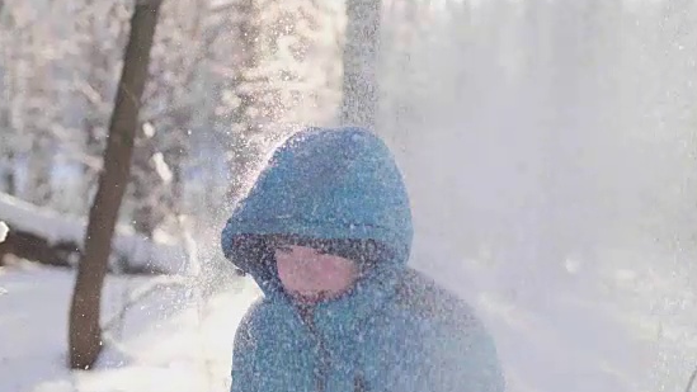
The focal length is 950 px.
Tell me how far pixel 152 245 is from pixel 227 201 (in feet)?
3.48

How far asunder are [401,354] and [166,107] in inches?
492

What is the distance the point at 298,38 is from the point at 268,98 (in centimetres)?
67

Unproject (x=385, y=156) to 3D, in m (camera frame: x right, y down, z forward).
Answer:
(0.06, -0.06, 1.49)

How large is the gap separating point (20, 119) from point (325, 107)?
14759 mm

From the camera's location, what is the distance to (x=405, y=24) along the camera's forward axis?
13651mm

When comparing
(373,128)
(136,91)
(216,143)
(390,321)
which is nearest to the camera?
(390,321)

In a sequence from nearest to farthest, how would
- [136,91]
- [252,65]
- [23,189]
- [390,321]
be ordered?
[390,321] → [136,91] → [252,65] → [23,189]

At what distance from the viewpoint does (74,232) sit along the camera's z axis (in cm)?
1111

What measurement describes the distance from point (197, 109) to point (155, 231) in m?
1.89

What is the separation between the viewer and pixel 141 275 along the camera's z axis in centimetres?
1052

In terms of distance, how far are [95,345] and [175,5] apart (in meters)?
9.90

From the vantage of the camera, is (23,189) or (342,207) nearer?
(342,207)

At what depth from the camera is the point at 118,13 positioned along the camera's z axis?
1567cm

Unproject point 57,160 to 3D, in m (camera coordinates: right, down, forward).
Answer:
(-5.98, -0.73, 19.60)

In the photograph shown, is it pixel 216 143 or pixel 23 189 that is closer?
pixel 216 143

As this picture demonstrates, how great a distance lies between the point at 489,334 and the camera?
57.2 inches

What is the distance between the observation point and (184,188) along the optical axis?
1396 cm

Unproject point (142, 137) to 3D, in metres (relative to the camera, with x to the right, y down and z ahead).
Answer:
(-2.63, -0.75, 12.19)

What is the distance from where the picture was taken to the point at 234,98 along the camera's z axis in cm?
1115

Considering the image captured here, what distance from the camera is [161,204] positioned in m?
12.5

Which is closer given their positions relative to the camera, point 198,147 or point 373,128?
point 373,128

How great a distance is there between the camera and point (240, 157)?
34.7 ft
